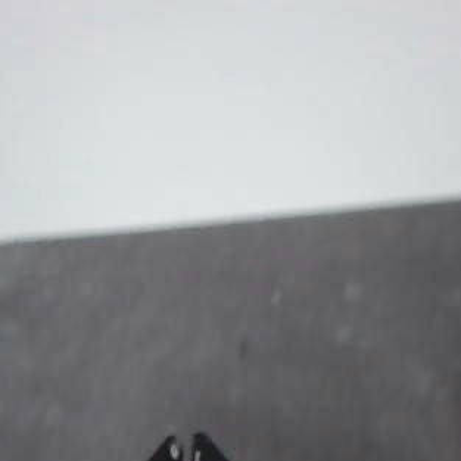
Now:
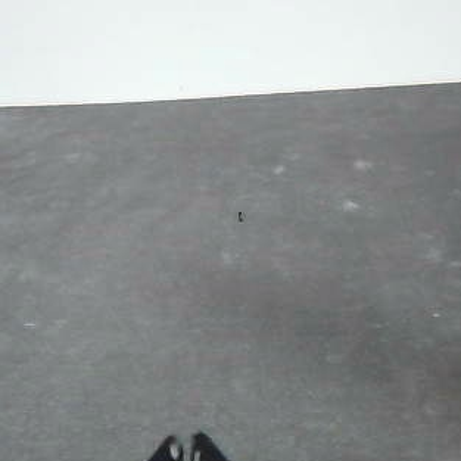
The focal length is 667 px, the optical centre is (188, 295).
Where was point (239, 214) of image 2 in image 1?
[242, 347]
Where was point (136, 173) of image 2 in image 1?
[145, 305]
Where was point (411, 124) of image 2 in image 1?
[395, 246]
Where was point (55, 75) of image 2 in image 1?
[66, 210]
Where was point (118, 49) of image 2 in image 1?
[123, 185]
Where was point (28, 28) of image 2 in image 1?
[41, 171]
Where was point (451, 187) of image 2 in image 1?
[434, 314]
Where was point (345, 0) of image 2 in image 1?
[326, 136]
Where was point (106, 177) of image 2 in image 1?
[118, 311]
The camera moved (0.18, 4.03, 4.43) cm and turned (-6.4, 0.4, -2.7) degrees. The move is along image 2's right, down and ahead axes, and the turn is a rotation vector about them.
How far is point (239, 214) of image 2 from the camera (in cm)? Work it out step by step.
Same point in image 1: (242, 347)
Lens distortion: small
With the camera's turn undone = (242, 347) rotated by (6.4, -0.4, 2.7) degrees = (236, 275)
Shift in y = 275 - 214 = 61 px
Pixels from centre = 275 - 295 = -20 px
Depth = (focal length * move down - pixels from centre * move ahead) / shift = (667 * 4.03 - (-20) * 4.43) / 61 = (2688.01 - (-88.6)) / 61 = 2776.61 / 61 = 45.5 cm
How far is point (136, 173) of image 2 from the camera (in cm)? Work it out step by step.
Same point in image 1: (145, 305)
Lens distortion: small
With the camera's turn undone = (145, 305) rotated by (6.4, -0.4, 2.7) degrees = (141, 228)
Shift in y = 228 - 173 = 55 px
Pixels from centre = 228 - 295 = -67 px
Depth = (focal length * move down - pixels from centre * move ahead) / shift = (667 * 4.03 - (-67) * 4.43) / 55 = (2688.01 - (-296.81)) / 55 = 2984.82 / 55 = 54.3 cm
